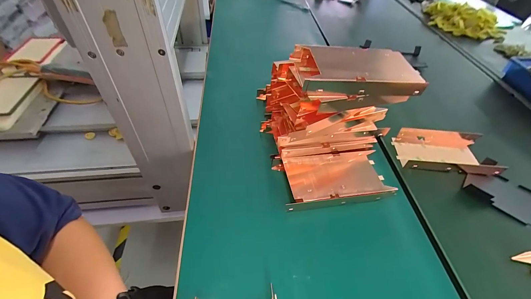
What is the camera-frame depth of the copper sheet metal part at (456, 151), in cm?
48.1
